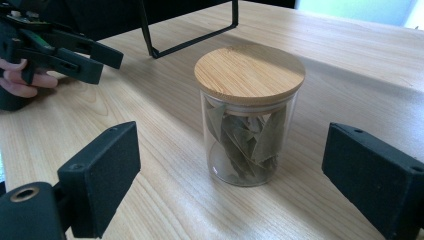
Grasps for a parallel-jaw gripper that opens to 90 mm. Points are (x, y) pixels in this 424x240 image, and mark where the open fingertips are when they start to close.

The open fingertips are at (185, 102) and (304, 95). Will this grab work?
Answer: Yes

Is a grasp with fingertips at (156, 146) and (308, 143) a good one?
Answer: No

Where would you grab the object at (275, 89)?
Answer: [[185, 101], [312, 107]]

